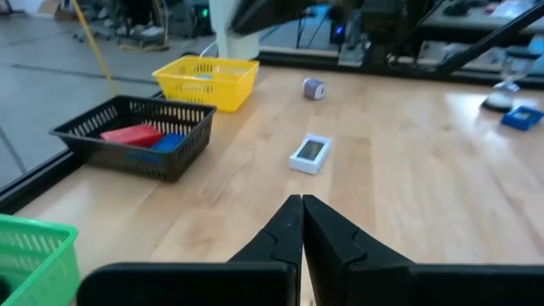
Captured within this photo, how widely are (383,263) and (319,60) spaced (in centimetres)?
64.4

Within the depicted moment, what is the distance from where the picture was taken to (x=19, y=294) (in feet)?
0.494

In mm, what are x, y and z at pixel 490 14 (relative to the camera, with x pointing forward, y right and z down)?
(857, 680, -444)

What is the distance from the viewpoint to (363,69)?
2.015 ft

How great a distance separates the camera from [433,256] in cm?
23.7

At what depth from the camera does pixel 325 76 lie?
0.607m

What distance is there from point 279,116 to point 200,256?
0.271 metres

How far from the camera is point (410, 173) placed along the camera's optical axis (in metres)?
0.330

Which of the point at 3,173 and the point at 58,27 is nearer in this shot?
the point at 3,173

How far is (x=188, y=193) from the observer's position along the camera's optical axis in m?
0.299

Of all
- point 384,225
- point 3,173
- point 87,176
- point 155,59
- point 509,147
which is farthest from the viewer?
point 155,59

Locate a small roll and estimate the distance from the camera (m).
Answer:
[314, 88], 0.494 m

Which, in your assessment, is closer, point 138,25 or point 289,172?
point 289,172

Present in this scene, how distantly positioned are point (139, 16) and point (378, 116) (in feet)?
13.128

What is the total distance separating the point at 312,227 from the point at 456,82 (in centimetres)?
64.6

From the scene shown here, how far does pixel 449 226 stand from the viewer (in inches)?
10.42

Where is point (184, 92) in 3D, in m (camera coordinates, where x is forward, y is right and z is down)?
(0.454, -0.149, -0.105)

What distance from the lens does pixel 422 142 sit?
38.8 centimetres
